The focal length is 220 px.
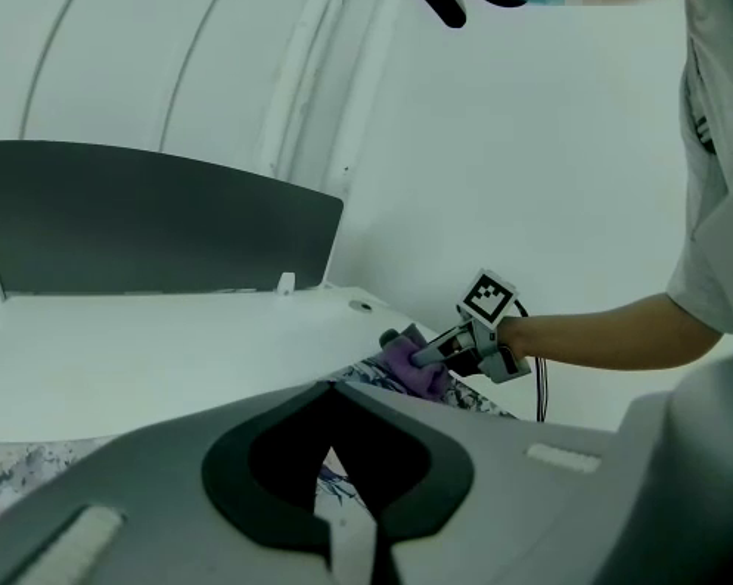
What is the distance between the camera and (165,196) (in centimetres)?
24.2

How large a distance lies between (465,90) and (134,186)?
0.809 m

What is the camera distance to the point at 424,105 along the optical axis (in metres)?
0.548

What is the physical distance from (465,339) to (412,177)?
0.499 metres

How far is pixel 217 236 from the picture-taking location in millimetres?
337

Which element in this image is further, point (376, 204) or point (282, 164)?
point (376, 204)

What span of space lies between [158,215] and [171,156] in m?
0.097

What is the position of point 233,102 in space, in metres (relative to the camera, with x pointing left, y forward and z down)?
(0.273, 0.328, -0.415)

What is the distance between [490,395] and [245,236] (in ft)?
1.840

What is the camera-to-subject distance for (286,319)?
41.5 centimetres

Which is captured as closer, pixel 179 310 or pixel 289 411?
pixel 289 411

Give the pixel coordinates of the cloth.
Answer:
(403, 358)

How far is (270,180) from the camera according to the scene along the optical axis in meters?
0.360

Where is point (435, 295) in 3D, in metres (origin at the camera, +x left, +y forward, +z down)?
(-0.195, 0.627, 0.009)

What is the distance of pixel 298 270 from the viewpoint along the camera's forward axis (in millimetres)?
512

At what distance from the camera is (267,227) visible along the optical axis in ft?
1.319

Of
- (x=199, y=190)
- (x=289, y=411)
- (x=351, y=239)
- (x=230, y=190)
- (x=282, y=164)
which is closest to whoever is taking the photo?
(x=289, y=411)

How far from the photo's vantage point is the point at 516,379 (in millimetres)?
485
